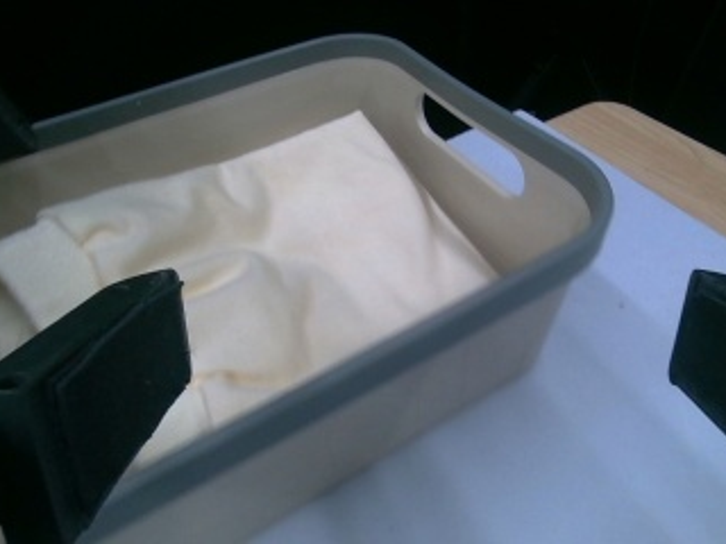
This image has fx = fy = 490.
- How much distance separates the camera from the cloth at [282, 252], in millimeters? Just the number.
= 268
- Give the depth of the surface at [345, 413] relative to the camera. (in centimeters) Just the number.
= 15.5
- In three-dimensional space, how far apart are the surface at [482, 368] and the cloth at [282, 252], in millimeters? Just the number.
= 128
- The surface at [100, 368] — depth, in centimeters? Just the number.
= 6.6
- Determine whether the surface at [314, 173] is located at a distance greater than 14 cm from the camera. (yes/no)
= Yes
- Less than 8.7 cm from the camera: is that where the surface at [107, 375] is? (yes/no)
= Yes
